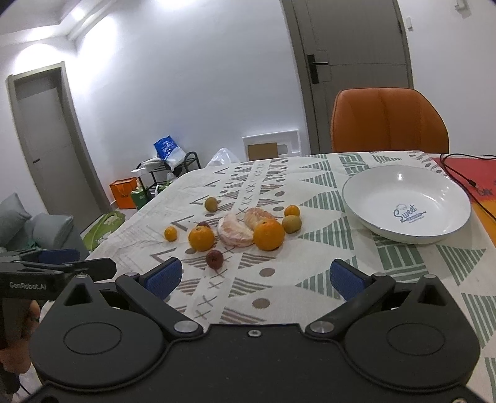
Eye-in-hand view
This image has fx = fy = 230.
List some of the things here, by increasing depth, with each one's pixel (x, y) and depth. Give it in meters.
peeled citrus fruit: [269, 235]; 0.295 m
white enamel bowl: [399, 203]; 0.319 m
green round fruit: [291, 223]; 0.321 m
peeled citrus fruit: [201, 238]; 0.325 m
peeled citrus fruit: [291, 210]; 0.347 m
peeled citrus fruit: [170, 233]; 0.368 m
green round fruit: [211, 203]; 0.421 m
brown leather chair: [371, 119]; 0.711 m
gray door: [338, 45]; 1.286 m
blue plastic bag: [164, 147]; 1.880 m
orange bag: [121, 190]; 2.315 m

